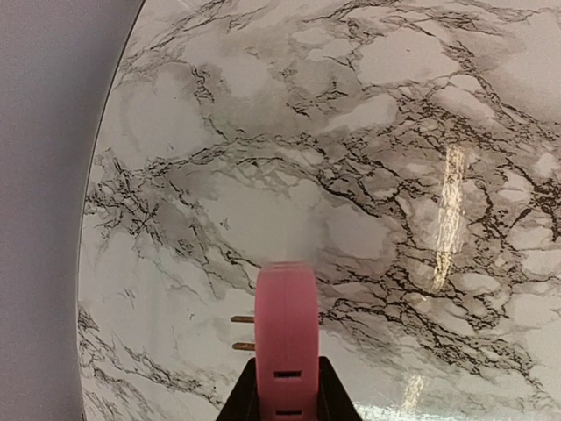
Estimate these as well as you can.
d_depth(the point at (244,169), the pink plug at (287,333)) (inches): 4
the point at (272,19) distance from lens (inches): 7
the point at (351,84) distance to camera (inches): 6
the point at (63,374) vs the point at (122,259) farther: point at (63,374)
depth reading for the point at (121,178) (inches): 9
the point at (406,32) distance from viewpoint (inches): 6
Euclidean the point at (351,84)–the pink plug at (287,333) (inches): 5
